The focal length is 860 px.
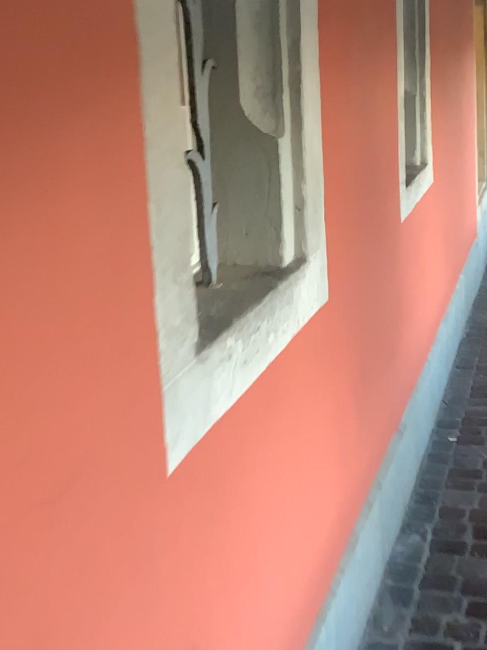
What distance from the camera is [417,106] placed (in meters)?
3.31

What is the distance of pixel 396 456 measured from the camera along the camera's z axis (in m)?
2.76

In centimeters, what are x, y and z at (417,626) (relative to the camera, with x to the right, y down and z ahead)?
(43, 75, 217)

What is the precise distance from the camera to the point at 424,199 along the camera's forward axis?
3.39 metres

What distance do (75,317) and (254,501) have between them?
27.9 inches

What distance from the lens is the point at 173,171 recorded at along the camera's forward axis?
1.06m

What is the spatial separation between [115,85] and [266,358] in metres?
0.74

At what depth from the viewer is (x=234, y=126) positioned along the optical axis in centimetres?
165

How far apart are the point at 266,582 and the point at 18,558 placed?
825 millimetres

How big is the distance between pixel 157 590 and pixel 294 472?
0.65 meters

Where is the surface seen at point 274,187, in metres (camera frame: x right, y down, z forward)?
(0.06, -0.26, 1.66)

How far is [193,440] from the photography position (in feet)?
3.97

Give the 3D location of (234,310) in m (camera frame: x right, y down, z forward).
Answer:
(-0.02, -0.03, 1.44)

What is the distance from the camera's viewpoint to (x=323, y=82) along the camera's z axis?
1.81 meters

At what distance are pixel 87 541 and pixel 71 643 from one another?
10 cm

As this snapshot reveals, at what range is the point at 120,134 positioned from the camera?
0.93 metres

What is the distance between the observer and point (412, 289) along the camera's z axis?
3056mm

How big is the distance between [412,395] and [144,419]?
2.14 metres
